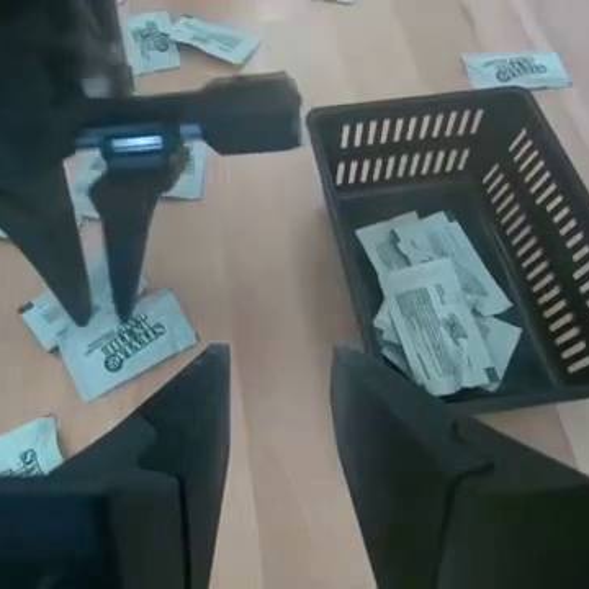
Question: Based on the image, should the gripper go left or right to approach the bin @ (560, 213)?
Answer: Right

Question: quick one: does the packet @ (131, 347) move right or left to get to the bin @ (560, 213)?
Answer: Right

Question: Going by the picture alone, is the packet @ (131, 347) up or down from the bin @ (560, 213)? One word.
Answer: Down

